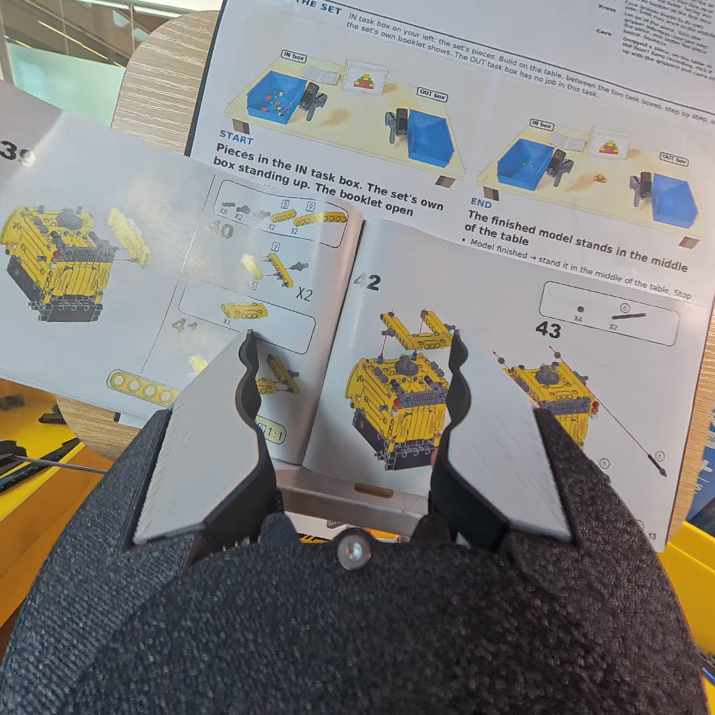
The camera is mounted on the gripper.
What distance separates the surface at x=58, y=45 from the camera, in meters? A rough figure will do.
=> 3.54 m.
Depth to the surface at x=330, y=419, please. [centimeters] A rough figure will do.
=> 14 cm.
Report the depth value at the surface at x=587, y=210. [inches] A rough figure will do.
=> 6 in.
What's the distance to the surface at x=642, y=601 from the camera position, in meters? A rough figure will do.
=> 0.05 m.
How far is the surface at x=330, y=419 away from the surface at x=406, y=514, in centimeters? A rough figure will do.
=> 6 cm.
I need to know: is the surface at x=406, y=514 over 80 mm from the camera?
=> Yes.
